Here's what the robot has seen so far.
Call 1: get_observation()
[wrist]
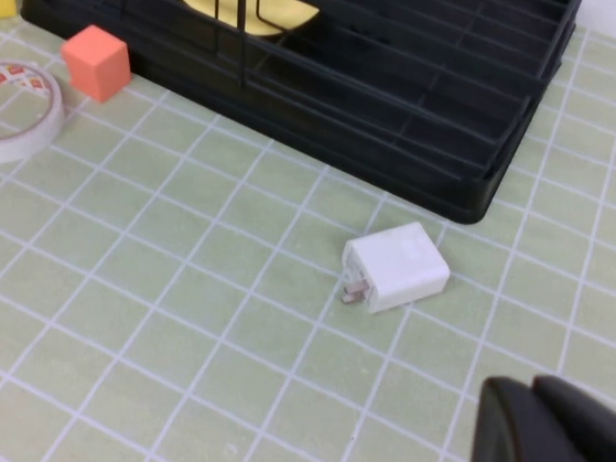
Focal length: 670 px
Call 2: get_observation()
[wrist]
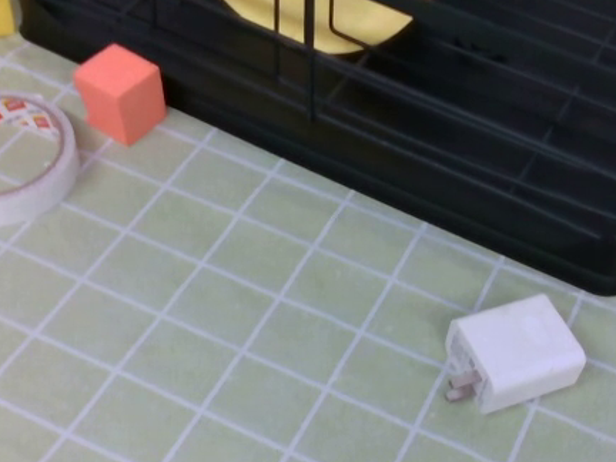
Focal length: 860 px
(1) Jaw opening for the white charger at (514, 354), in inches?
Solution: 3 inches
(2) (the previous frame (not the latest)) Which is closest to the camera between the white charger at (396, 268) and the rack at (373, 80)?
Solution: The white charger
